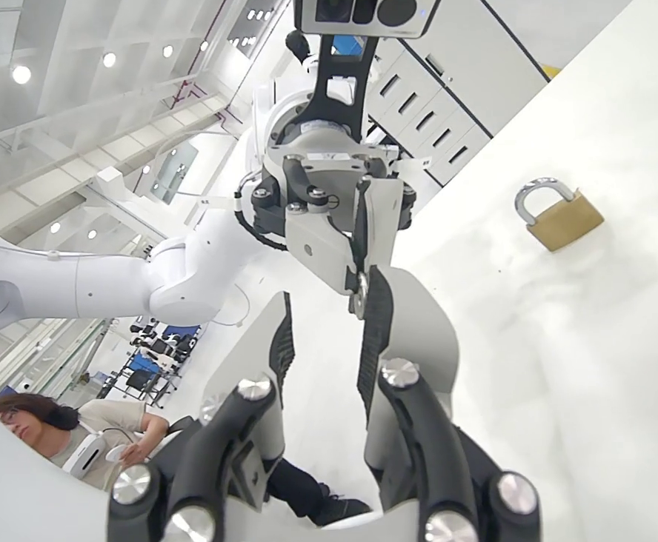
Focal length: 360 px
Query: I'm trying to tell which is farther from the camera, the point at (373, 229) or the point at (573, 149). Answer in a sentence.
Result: When the point at (373, 229) and the point at (573, 149) are compared by camera distance, the farther is the point at (573, 149).
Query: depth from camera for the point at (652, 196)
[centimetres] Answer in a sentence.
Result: The point at (652, 196) lies at roughly 24.2 cm from the camera.
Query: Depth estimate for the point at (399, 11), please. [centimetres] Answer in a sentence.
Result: The point at (399, 11) appears at a camera distance of 15.6 cm.
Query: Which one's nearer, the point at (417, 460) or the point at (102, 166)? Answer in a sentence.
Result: The point at (417, 460) and the point at (102, 166) differ in depth, and the closer of them is the point at (417, 460).
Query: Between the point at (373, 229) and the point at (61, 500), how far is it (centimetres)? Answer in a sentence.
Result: distance from the point at (61, 500) to the point at (373, 229) is roughly 39.7 cm
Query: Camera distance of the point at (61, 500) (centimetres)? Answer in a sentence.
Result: From the lens, the point at (61, 500) is about 30.4 cm away.
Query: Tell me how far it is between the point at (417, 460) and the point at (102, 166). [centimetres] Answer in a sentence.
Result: A string stretched from the point at (417, 460) to the point at (102, 166) would measure 558.3 cm.
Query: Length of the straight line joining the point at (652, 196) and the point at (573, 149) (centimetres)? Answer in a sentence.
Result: The direct distance between the point at (652, 196) and the point at (573, 149) works out to 12.3 cm.
